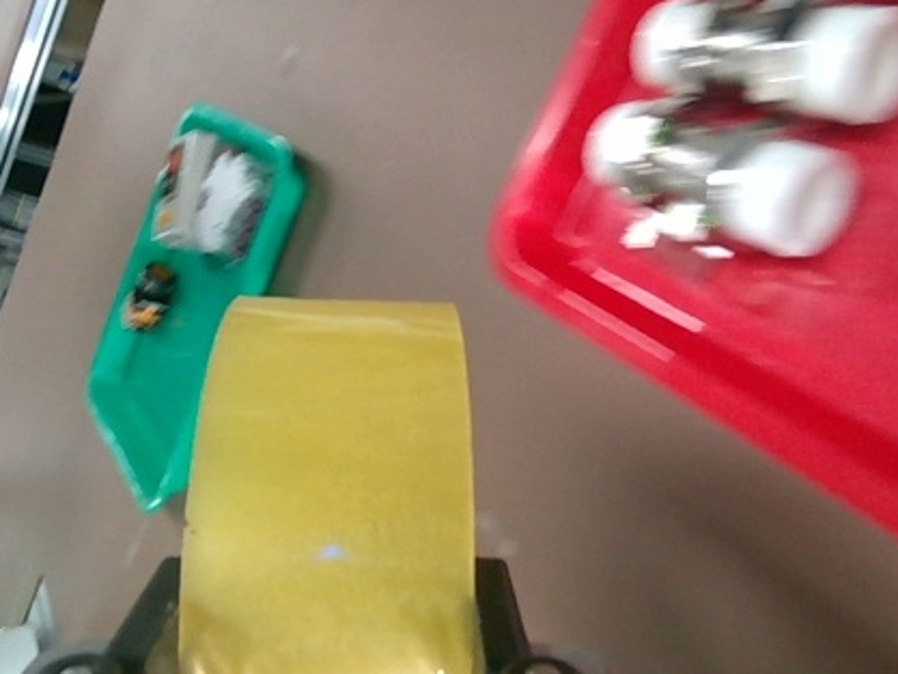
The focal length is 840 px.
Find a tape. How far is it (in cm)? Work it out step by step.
Position in the image: (328, 644)
Endpoints: (184, 557), (472, 557)
Size in the image = 472 − 184 = 288 px
Real size ≈ 4.9 cm
Depth = focal length × real size / size in the image = 840 × 4.9 / 288 = 14.3 cm
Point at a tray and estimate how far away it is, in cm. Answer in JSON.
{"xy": [845, 358], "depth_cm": 31.5}
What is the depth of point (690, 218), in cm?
33.9
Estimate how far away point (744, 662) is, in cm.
32.0
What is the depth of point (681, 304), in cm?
37.6
